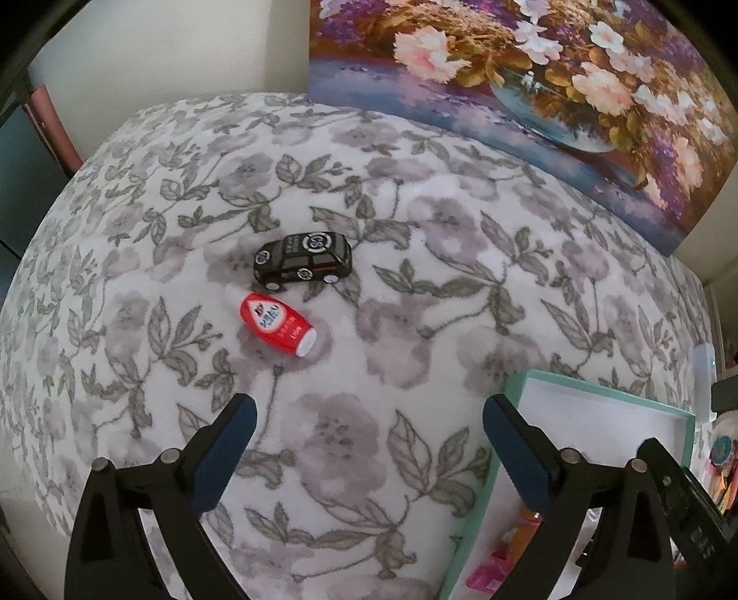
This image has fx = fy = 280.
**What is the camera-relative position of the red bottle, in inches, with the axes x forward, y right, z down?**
[6.7, -2.2, 0.2]

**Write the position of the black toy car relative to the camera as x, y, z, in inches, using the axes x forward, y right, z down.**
[7.2, -1.3, -1.6]

